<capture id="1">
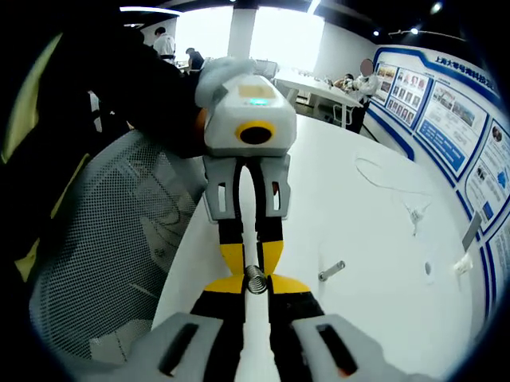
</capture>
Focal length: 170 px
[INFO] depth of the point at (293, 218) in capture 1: 30.7 centimeters.
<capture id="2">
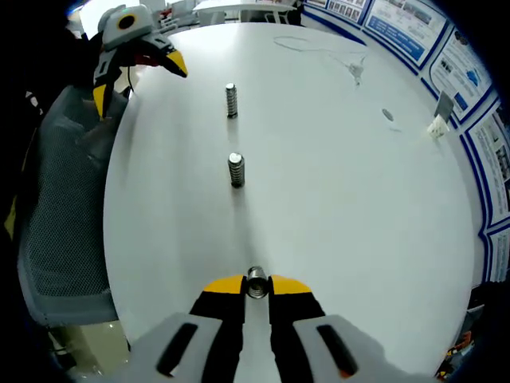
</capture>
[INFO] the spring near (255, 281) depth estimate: 11.3 centimeters.
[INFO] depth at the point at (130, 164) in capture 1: 19.6 centimeters.
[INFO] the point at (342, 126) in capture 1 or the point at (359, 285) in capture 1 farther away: The point at (342, 126) in capture 1.
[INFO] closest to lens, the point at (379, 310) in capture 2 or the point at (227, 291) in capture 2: The point at (227, 291) in capture 2.
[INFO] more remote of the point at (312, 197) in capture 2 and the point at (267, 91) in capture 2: The point at (267, 91) in capture 2.
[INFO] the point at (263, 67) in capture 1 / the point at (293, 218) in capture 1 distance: 329.3 centimeters.
